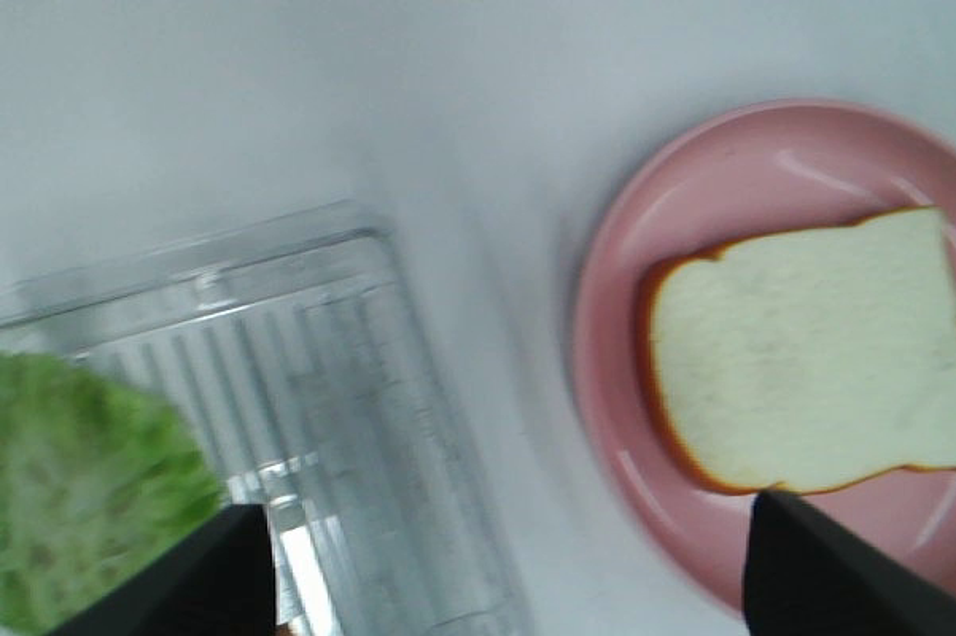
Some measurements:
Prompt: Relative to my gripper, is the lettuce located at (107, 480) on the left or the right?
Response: left

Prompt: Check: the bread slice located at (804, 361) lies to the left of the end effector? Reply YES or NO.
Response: NO.

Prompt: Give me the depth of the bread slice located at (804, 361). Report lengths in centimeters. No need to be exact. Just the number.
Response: 30

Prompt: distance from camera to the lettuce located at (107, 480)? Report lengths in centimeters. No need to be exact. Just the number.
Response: 27

